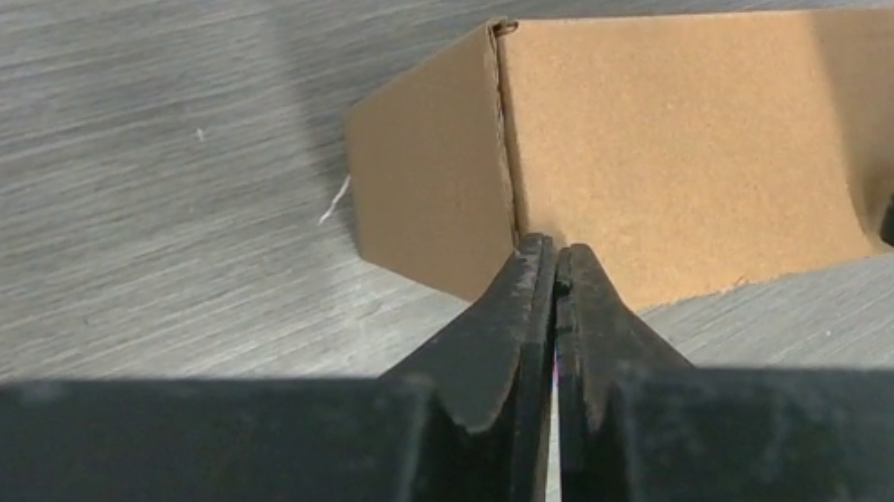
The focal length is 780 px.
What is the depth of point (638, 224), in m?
0.160
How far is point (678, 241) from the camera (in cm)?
16.3
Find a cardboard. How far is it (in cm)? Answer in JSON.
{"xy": [699, 141], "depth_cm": 16.8}
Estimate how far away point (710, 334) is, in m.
0.382
